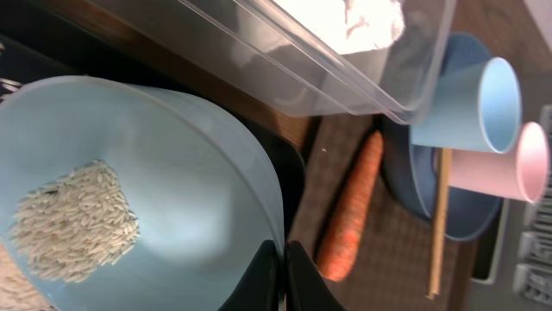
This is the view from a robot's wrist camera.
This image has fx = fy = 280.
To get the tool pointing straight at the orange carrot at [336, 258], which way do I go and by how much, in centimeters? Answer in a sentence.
Move 4.5 cm to the right and 9.2 cm down.
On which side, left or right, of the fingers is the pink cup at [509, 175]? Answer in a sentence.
Pretty sure it's right.
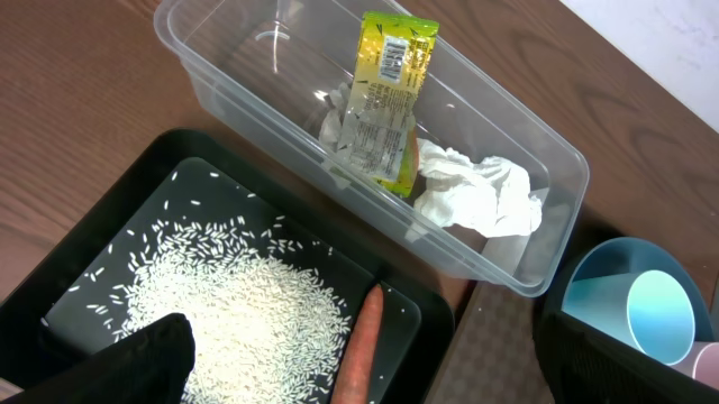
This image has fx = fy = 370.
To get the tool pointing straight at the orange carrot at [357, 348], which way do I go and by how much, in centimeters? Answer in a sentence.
Move 0.3 cm to the left and 15.9 cm down.
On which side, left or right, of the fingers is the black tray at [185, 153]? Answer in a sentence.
Pretty sure it's left.
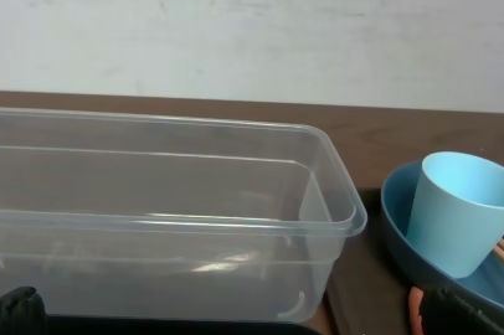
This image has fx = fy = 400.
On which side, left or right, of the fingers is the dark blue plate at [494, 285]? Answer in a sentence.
Pretty sure it's right.
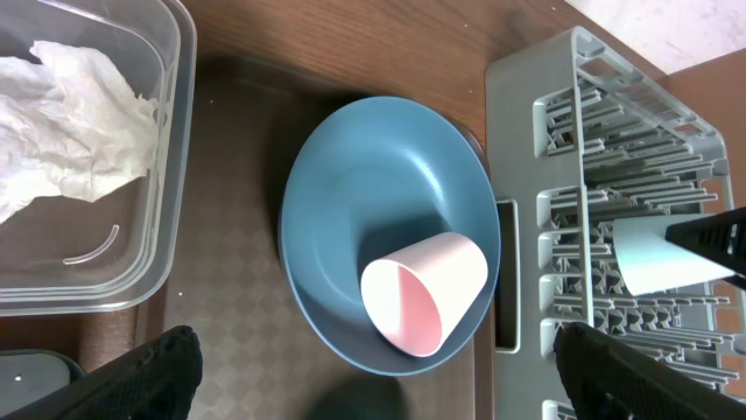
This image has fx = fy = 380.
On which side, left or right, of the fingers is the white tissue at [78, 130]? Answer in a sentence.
Pretty sure it's left.
